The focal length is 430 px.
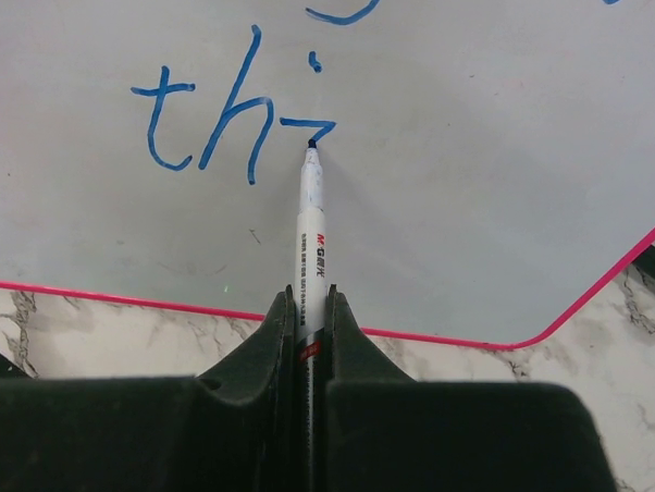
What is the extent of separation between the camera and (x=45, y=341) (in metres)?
0.273

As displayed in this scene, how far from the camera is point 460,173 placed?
16.3cm

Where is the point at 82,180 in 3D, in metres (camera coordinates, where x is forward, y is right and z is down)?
(0.172, -0.099, -0.027)

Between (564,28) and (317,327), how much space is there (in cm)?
11.3

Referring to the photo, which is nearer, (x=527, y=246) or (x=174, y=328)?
(x=527, y=246)

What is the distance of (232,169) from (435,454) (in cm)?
15.1

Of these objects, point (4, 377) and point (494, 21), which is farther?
point (4, 377)

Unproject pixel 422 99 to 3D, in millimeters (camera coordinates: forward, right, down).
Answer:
(141, 32, -49)

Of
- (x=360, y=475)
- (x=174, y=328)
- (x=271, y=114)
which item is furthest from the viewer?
(x=174, y=328)

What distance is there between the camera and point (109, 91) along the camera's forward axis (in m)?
0.144

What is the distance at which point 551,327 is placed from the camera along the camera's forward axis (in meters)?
0.244

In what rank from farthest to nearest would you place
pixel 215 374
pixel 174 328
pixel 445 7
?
pixel 174 328 → pixel 445 7 → pixel 215 374

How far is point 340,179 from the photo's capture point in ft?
0.548

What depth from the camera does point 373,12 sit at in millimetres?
122

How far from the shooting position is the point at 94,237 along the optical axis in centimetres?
19.7

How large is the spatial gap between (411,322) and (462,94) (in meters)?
0.137

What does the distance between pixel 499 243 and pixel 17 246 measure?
0.224m

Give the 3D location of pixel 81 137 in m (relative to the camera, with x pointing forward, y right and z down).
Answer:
(0.158, -0.091, -0.040)

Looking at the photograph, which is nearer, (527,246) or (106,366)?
(527,246)

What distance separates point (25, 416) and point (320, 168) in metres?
0.131

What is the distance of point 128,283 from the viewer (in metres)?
0.221

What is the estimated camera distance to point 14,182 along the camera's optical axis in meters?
0.173

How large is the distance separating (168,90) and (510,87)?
4.46 inches
